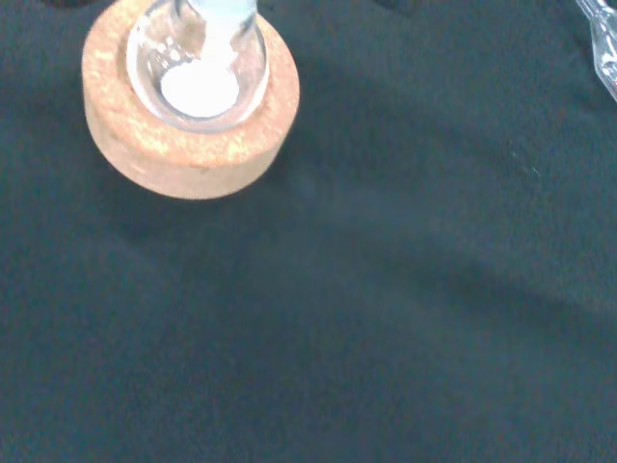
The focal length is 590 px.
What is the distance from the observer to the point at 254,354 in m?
0.216

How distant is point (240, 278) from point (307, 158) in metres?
0.062

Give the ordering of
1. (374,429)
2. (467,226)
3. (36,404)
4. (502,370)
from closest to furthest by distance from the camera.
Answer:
1. (36,404)
2. (374,429)
3. (502,370)
4. (467,226)

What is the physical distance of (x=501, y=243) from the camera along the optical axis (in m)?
0.270

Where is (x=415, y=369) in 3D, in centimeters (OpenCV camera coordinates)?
(4.2, 5.5, 23.4)

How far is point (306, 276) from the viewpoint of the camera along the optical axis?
233mm

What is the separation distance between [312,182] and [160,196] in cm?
6.3

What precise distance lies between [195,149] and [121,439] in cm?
9.9

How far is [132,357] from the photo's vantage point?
0.202 m

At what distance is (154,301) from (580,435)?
0.600 feet

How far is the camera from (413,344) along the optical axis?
23.8cm

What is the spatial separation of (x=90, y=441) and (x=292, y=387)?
70 millimetres

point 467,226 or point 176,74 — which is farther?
point 467,226

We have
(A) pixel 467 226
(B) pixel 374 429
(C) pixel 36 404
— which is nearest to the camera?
(C) pixel 36 404

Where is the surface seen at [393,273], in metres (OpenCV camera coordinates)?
(0.035, 0.017, 0.247)

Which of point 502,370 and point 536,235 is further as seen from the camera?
point 536,235

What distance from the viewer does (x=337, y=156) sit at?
25.8 centimetres

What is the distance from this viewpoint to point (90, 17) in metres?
0.242

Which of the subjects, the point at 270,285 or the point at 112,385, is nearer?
the point at 112,385

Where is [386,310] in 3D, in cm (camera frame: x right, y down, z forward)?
(3.0, 3.2, 24.0)

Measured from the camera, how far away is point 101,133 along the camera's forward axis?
0.208 m

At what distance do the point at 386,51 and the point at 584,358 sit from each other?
16.9 centimetres

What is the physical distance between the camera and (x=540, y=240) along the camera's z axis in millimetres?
278
